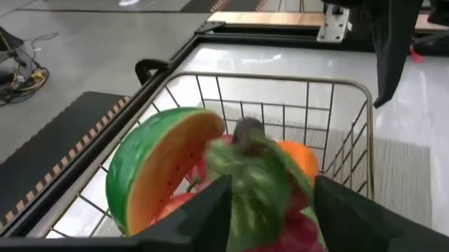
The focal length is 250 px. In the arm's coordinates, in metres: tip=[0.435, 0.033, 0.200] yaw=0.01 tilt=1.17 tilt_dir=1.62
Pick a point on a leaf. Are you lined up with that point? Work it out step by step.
Leaf: pixel (257, 190)
Going straight down, the gripper lands at: (275, 215)
Error right in the picture ≈ -0.009 m
Error up in the picture ≈ 0.007 m
Picture right, in the arm's axes = (cos(yaw), sin(yaw)) = (cos(0.01), sin(0.01)) = (1.000, 0.010)
Picture up, in the arm's axes = (-sin(yaw), cos(yaw)) = (-0.010, 1.000)
Move = error right × picture right + error up × picture up = -0.009 × (1.000, 0.010) + 0.007 × (-0.010, 1.000) = (-0.009, 0.007) m
Target = tip + move = (0.435, 0.033) + (-0.009, 0.007) = (0.426, 0.040) m
Distance to move = √((-0.009)² + 0.007²) = 0.011 m
Lined up (within 0.02 m)? 0.011 < 0.02, so yes
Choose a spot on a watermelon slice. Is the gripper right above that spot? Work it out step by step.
Watermelon slice: pixel (159, 170)
Going straight down, the gripper lands at: (275, 215)
Error right in the picture ≈ -0.094 m
Error up in the picture ≈ 0.070 m
Picture right, in the arm's axes = (cos(yaw), sin(yaw)) = (cos(0.01), sin(0.01)) = (1.000, 0.010)
Picture up, in the arm's axes = (-sin(yaw), cos(yaw)) = (-0.010, 1.000)
Move = error right × picture right + error up × picture up = -0.094 × (1.000, 0.010) + 0.070 × (-0.010, 1.000) = (-0.095, 0.069) m
Target = tip + move = (0.435, 0.033) + (-0.095, 0.069) = (0.340, 0.102) m
Distance to move = √((-0.095)² + 0.069²) = 0.117 m
Lined up (within 0.02 m)? 0.117 ≥ 0.02, so no
